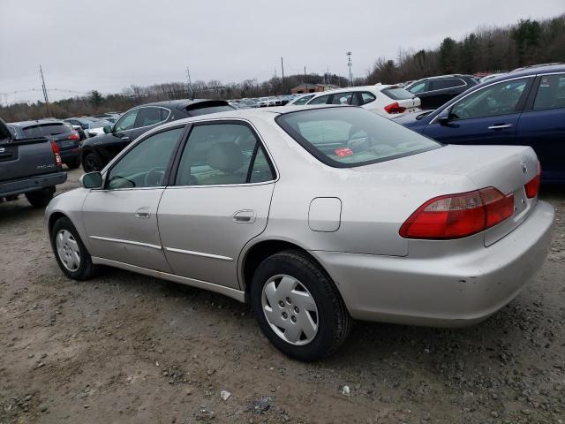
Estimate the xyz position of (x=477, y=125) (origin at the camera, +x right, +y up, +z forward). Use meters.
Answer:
(2.48, 1.09, 5.77)

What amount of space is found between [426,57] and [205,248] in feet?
254

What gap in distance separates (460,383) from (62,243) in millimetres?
3854

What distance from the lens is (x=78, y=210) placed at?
13.7 ft

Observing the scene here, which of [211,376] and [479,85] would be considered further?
[479,85]

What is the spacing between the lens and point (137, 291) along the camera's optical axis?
4.14 m

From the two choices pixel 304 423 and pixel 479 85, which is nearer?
pixel 304 423

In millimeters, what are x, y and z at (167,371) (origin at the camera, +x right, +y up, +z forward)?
(-725, -1003, 2857)

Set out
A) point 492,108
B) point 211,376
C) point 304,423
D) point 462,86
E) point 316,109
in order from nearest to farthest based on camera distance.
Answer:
1. point 304,423
2. point 211,376
3. point 316,109
4. point 492,108
5. point 462,86

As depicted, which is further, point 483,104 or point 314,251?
point 483,104

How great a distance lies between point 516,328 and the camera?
288 cm

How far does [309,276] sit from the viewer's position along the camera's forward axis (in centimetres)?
249

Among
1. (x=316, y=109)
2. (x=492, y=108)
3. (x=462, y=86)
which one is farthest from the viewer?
(x=462, y=86)

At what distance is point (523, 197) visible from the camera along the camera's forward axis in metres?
2.61

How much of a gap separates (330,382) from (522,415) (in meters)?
0.96

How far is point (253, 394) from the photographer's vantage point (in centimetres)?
255

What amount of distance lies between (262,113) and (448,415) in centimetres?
212

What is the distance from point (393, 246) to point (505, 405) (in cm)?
98

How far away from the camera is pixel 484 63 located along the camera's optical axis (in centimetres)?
6506

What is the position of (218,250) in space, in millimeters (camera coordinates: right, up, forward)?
(-419, -251, 2971)

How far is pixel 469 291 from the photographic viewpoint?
2.09 meters

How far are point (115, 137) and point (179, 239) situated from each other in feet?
24.7

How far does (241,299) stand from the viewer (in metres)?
3.03
